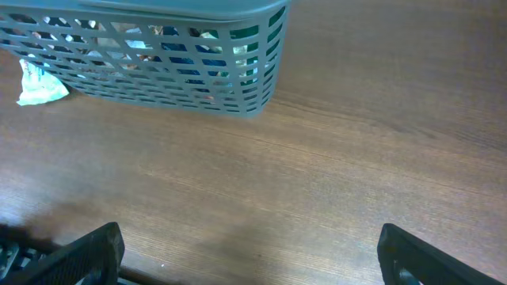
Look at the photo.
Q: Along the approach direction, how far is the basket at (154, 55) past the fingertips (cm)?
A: 20.9 cm
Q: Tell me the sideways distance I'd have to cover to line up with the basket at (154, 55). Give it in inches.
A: left 4.1 in
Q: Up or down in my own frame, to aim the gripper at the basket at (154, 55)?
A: up
